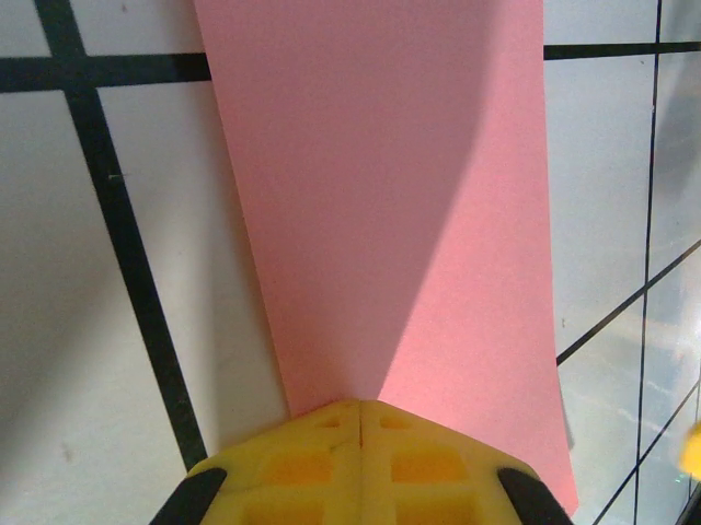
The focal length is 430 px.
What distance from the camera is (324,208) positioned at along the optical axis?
0.083m

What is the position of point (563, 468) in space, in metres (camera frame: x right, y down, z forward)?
(0.082, 0.078, 0.164)

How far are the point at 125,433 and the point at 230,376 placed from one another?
0.018 metres

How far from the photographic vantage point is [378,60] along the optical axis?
0.085 meters

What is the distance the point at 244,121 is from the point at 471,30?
62 mm

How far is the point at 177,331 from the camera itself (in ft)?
0.227

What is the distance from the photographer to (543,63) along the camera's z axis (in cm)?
12.1

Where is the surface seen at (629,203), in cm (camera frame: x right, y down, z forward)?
(11.2, -2.4, 17.1)

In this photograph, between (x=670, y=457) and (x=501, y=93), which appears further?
(x=670, y=457)

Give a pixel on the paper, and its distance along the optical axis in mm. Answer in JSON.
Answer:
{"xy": [383, 164], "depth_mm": 90}

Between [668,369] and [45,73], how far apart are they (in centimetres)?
29.1

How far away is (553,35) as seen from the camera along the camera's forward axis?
122 mm

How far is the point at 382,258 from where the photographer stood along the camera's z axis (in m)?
0.093

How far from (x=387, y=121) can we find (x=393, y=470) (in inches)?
2.62

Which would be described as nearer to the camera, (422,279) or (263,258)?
(263,258)

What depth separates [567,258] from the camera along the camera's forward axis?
0.477ft

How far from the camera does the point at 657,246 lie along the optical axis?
0.647 feet

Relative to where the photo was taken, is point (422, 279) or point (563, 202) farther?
point (563, 202)
